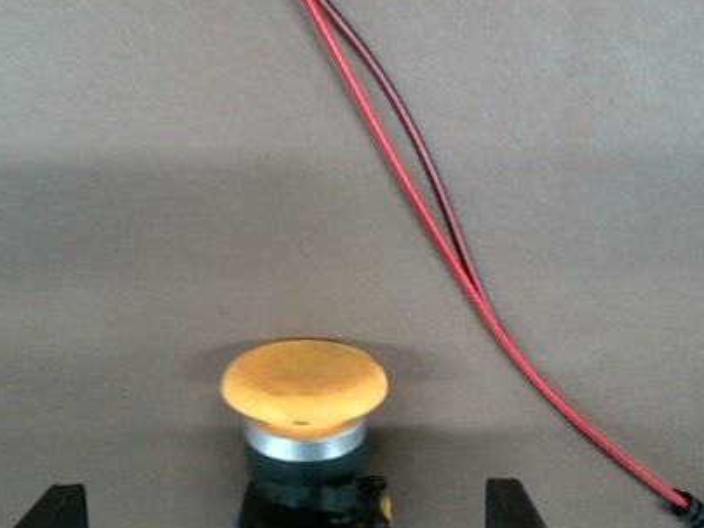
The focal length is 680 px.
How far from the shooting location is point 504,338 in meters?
0.178

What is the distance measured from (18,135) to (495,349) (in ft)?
0.440

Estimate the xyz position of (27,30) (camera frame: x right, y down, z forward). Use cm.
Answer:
(-8.0, -5.7, 16.0)

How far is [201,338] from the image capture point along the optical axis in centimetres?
17.8

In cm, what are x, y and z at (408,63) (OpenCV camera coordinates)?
(1.4, -4.9, 16.4)

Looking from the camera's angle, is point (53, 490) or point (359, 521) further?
point (359, 521)

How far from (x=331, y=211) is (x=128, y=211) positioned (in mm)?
52

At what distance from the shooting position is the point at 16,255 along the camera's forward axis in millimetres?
172

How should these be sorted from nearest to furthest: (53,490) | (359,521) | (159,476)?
(53,490), (359,521), (159,476)

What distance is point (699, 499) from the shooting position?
189 mm

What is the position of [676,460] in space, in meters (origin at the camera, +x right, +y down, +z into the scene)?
(0.088, 0.054, 0.187)

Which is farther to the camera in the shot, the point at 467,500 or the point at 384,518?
the point at 467,500

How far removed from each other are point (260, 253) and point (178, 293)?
0.024m

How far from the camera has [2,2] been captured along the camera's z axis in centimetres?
15.9

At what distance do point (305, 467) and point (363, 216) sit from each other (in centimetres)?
6.2

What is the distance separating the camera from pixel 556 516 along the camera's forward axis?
190mm

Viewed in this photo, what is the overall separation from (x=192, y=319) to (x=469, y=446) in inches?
3.23

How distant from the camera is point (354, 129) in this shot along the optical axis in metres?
0.167

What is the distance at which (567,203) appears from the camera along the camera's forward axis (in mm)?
172

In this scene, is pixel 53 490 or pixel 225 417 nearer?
pixel 53 490

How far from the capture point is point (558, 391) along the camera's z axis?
18.3 centimetres

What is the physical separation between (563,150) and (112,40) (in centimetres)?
11.5

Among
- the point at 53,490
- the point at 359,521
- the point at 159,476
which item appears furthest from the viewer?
the point at 159,476
